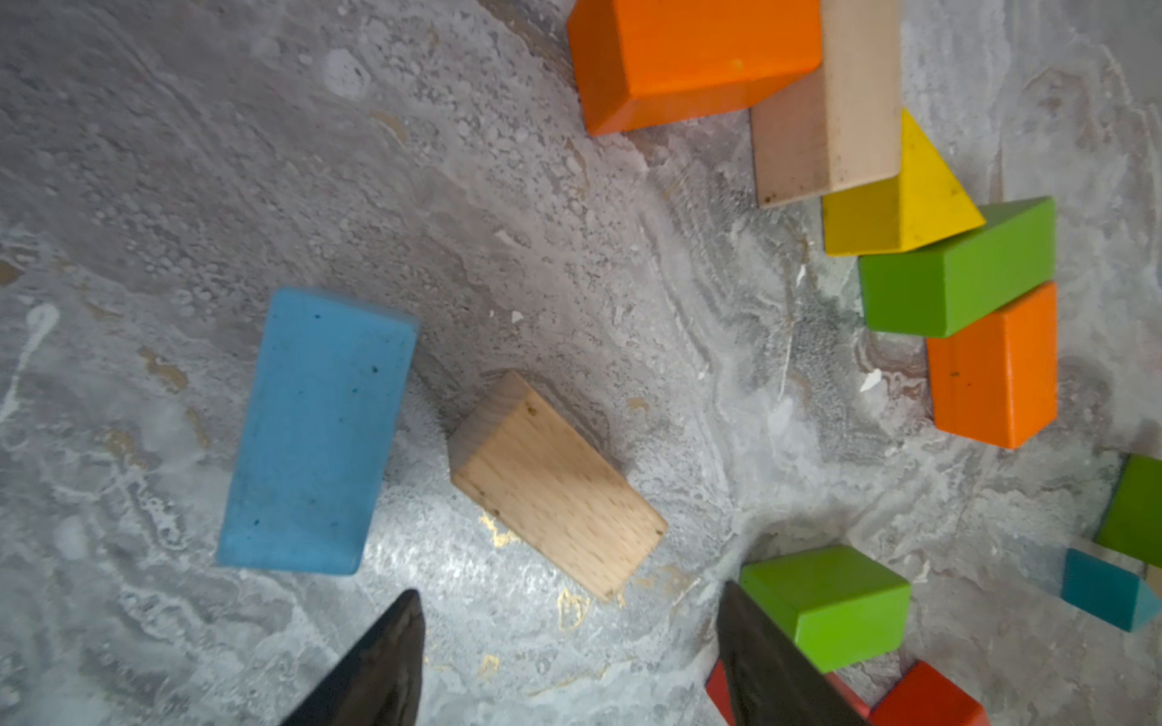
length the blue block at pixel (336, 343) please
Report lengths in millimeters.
57 mm
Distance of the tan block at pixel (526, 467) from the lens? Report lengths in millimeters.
102 mm
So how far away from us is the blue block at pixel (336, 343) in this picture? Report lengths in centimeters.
8.5 cm
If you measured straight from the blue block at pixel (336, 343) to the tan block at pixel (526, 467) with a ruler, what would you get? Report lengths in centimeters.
5.0 cm
